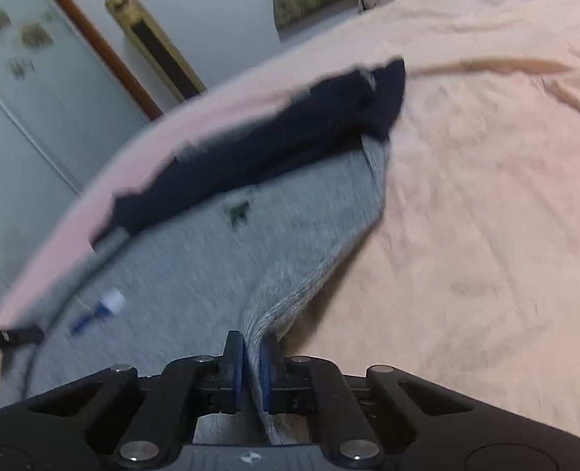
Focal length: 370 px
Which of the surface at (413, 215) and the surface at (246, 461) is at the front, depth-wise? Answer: Pretty sure it's the surface at (246, 461).
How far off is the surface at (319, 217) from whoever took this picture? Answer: The surface at (319, 217) sits about 246 millimeters away.
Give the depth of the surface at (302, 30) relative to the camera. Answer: Depth: 1427 millimeters.
